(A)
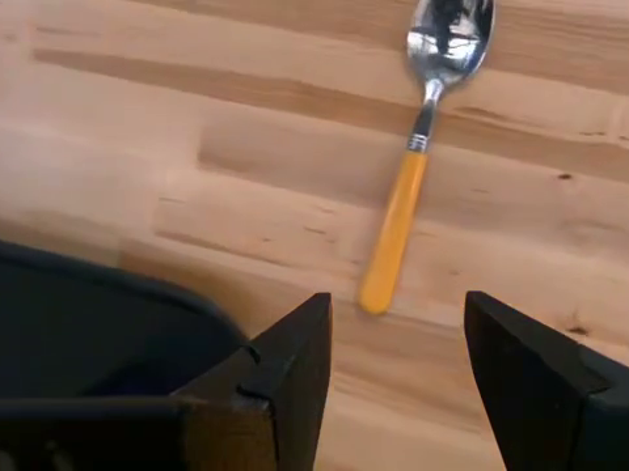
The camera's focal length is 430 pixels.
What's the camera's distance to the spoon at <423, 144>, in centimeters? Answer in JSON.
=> {"value_cm": 22.9}
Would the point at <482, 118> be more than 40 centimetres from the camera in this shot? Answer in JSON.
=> {"value": false}
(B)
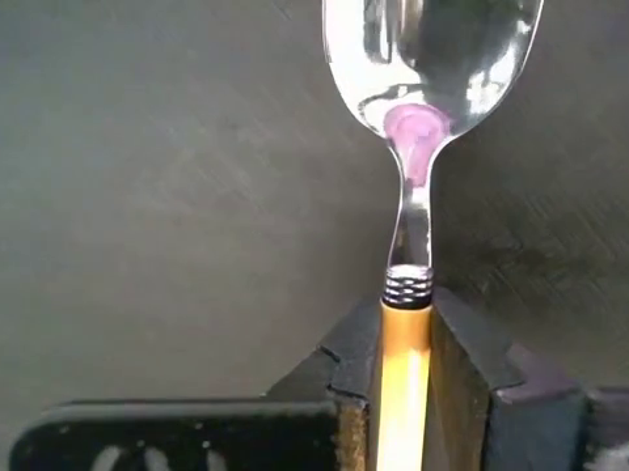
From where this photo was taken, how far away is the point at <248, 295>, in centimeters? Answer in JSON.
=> {"value_cm": 14.0}
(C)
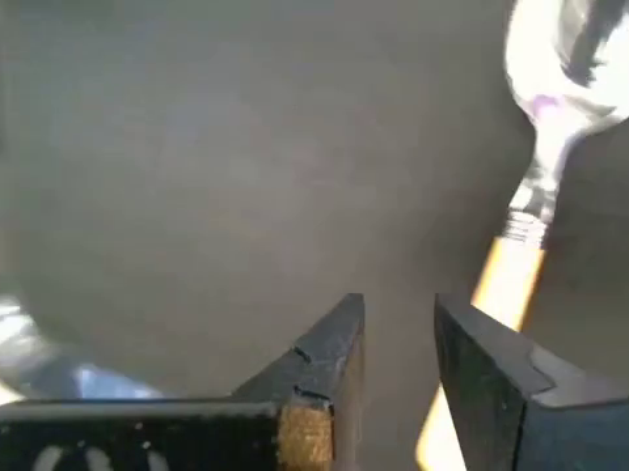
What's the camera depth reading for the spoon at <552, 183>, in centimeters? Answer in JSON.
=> {"value_cm": 13.3}
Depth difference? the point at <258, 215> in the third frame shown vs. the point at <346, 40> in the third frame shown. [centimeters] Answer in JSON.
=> {"value_cm": 2.9}
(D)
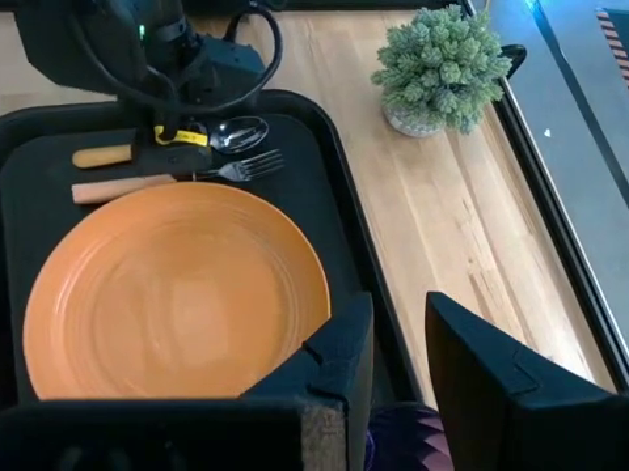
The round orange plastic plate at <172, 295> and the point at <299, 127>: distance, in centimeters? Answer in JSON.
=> {"value_cm": 23.9}
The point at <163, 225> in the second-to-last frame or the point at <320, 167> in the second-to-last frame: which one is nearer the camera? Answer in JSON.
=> {"value": "point at <320, 167> in the second-to-last frame"}
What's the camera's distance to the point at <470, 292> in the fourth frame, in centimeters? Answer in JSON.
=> {"value_cm": 48.2}
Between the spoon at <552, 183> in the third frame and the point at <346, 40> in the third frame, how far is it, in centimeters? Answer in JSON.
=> {"value_cm": 9.0}
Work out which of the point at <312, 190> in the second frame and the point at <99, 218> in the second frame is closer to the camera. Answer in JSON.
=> {"value": "point at <312, 190> in the second frame"}
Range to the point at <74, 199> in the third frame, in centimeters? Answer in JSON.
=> {"value_cm": 23.3}
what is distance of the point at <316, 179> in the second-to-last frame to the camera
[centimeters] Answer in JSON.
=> {"value_cm": 17.1}
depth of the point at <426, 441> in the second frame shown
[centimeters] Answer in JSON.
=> {"value_cm": 12.5}
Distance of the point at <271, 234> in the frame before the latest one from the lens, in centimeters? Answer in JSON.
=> {"value_cm": 18.4}
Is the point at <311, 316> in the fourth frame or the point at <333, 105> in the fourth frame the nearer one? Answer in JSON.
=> {"value": "point at <311, 316> in the fourth frame"}
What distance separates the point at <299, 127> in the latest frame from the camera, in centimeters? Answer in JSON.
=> {"value_cm": 51.4}
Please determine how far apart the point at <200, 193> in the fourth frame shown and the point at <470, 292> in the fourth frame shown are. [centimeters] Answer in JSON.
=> {"value_cm": 31.7}
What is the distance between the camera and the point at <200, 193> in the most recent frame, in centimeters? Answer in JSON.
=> {"value_cm": 43.4}
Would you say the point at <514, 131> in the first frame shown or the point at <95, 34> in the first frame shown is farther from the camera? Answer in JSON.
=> {"value": "point at <95, 34> in the first frame shown"}
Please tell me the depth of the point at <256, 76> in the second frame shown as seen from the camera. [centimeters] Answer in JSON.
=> {"value_cm": 12.5}
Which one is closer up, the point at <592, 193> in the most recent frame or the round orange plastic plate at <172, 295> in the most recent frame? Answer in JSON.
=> {"value": "round orange plastic plate at <172, 295> in the most recent frame"}
